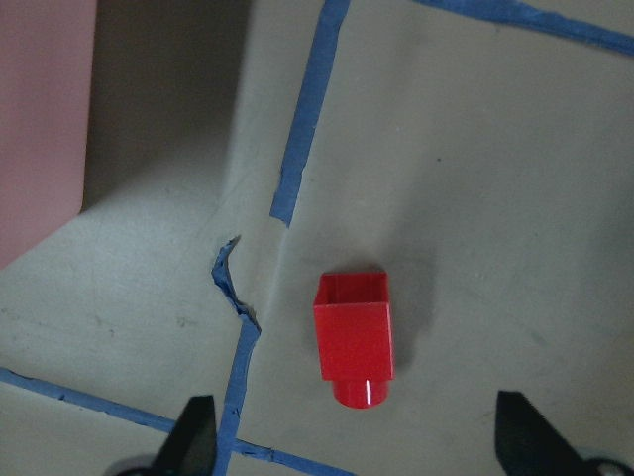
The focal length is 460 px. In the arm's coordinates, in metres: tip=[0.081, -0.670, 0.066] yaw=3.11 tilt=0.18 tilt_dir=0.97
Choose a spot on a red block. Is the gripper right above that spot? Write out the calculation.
Red block: at (353, 322)
Where the gripper would land: (355, 352)
Error right in the picture ~ -0.001 m
Error up in the picture ~ 0.013 m
Picture right, in the arm's axes = (cos(yaw), sin(yaw)) = (cos(3.11), sin(3.11)) = (-1.000, 0.032)
Picture up, in the arm's axes = (-sin(yaw), cos(yaw)) = (-0.032, -1.000)
Move = error right * picture right + error up * picture up = -0.001 * (-1.000, 0.032) + 0.013 * (-0.032, -1.000) = (0.001, -0.013) m
New position = tip + move = (0.081, -0.670) + (0.001, -0.013) = (0.082, -0.683) m
Length of the move = sqrt(0.001**2 + (-0.013)**2) = 0.013 m
Lined up (within 0.02 m)? 0.013 < 0.02, so yes
